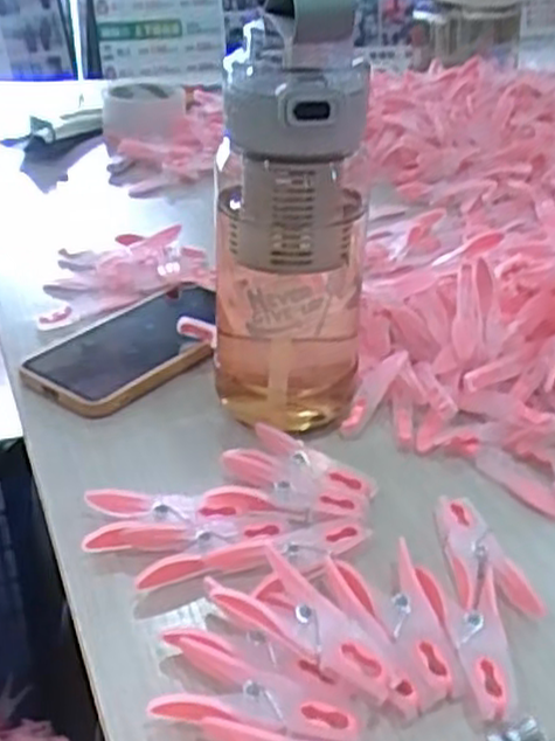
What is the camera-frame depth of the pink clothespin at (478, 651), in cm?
36.2
